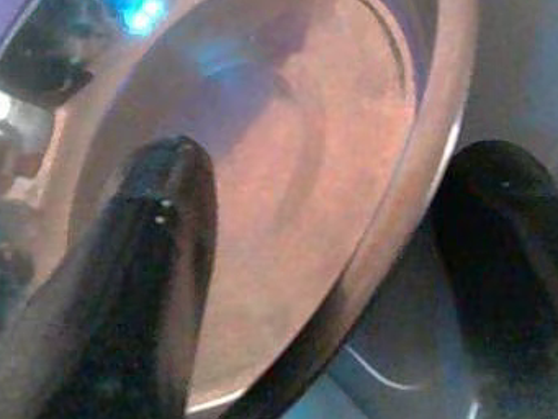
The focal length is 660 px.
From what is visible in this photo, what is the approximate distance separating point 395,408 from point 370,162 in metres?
0.05

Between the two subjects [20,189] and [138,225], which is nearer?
[138,225]

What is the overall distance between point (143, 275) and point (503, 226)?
0.129 feet

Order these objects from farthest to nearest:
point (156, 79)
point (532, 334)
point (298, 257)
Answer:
point (156, 79)
point (298, 257)
point (532, 334)

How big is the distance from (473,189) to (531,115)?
3.2 centimetres

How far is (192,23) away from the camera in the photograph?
179 mm

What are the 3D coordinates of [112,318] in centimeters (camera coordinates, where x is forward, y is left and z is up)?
(6.3, 1.5, -1.0)

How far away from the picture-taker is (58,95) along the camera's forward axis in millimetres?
194

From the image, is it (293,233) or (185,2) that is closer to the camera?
(293,233)

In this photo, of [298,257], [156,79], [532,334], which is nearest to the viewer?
[532,334]

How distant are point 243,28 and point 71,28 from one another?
56 mm

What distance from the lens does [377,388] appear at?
10.5cm

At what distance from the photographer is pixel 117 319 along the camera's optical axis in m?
0.06

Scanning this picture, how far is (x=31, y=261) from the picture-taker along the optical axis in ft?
0.59

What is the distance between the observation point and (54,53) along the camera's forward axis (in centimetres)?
19.0

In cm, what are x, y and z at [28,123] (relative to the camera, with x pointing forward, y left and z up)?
(19.1, 7.3, 2.5)

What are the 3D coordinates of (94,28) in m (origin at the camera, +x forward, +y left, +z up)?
(0.190, 0.054, 0.053)

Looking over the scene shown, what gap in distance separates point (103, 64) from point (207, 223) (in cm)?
11.6

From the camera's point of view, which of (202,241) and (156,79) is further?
(156,79)

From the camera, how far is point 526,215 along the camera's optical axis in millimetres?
74

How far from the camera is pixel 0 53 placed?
0.618 ft

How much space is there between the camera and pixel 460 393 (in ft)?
0.32

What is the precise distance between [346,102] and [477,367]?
65 mm
